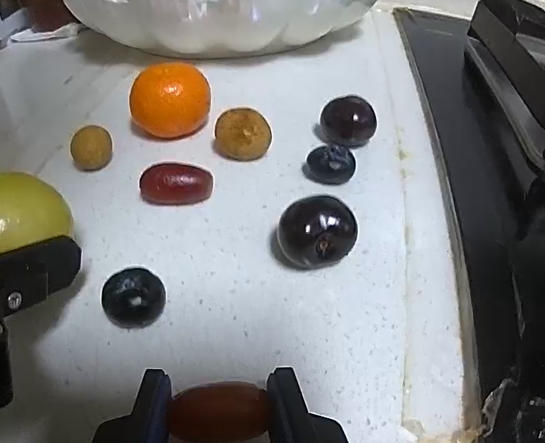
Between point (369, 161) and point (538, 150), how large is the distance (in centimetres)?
9.9

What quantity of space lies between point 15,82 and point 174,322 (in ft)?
0.957

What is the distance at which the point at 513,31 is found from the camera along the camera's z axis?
1.041ft

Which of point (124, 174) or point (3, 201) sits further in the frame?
point (124, 174)

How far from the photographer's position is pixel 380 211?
19.7 centimetres

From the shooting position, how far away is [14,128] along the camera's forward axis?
26.2 cm

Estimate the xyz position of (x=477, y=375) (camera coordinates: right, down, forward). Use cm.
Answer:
(6.8, 4.8, 13.0)

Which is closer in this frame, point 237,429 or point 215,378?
point 237,429

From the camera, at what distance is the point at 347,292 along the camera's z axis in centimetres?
16.4

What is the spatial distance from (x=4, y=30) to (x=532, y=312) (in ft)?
1.691

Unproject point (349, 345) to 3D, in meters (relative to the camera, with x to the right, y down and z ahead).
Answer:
(0.027, 0.041, 0.146)

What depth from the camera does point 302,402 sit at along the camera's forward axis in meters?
0.097

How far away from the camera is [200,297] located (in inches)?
6.31

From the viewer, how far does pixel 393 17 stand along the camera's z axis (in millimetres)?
429

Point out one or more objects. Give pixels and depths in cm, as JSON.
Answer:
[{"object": "red oblong fruit", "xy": [217, 413], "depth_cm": 10.6}]

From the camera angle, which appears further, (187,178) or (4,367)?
(187,178)

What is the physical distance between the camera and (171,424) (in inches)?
4.25

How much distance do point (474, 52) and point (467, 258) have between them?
0.241 metres
